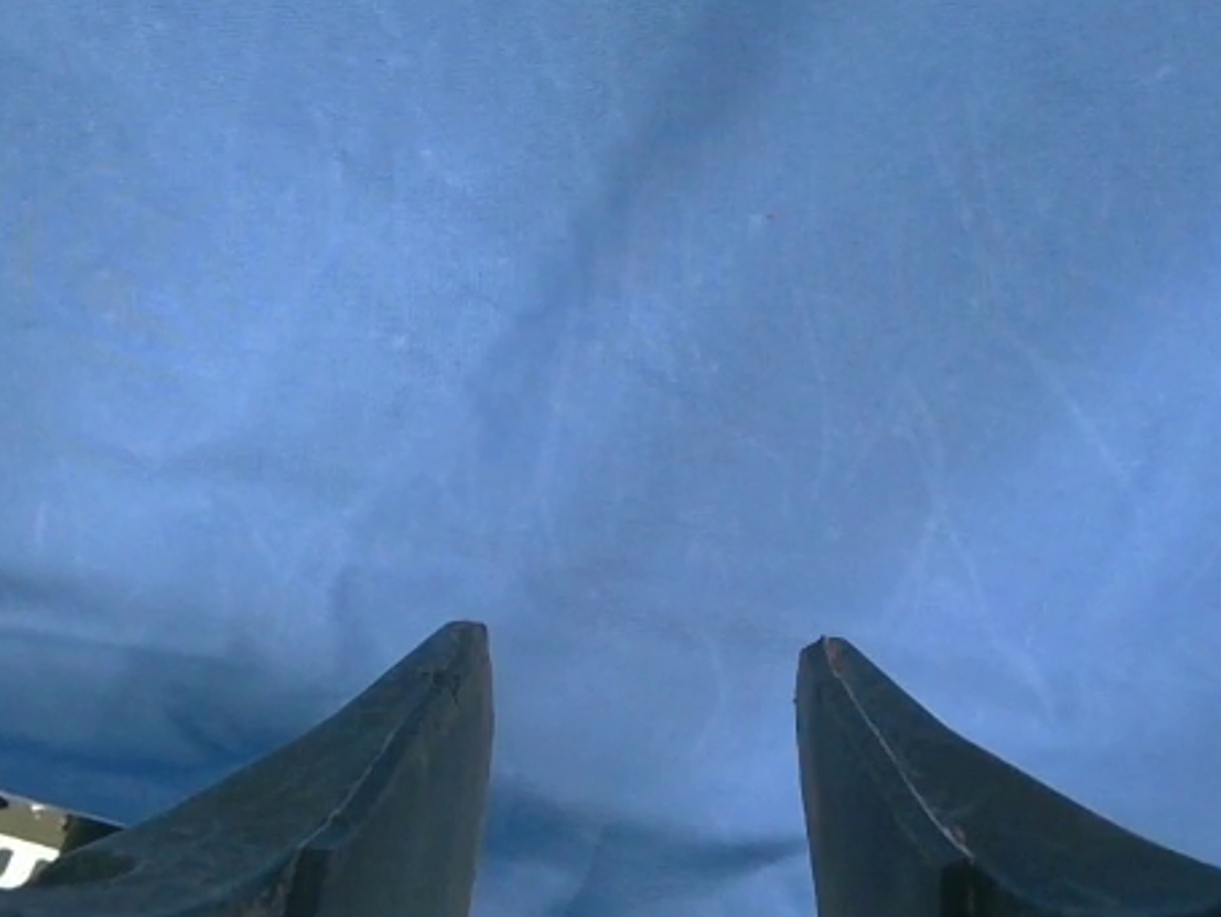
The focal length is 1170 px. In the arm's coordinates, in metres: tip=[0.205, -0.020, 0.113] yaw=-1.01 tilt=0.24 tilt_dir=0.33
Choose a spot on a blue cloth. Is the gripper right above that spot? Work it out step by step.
Blue cloth: at (1085, 278)
Spot straight below the gripper: (617, 302)
Gap right in the picture ≈ 0.093 m
Gap up in the picture ≈ 0.004 m
Picture right, in the arm's axes = (cos(yaw), sin(yaw)) = (cos(-1.01), sin(-1.01)) = (0.532, -0.847)
Picture up, in the arm's axes = (-sin(yaw), cos(yaw)) = (0.847, 0.532)
Move = gap right · picture right + gap up · picture up = 0.093 · (0.532, -0.847) + 0.004 · (0.847, 0.532) = (0.053, -0.077) m
Goal = tip + move = (0.205, -0.020) + (0.053, -0.077) = (0.258, -0.097) m
Length of the move = √(0.053² + (-0.077)²) = 0.093 m
Lined up (within 0.02 m)? 0.093 ≥ 0.02, so no
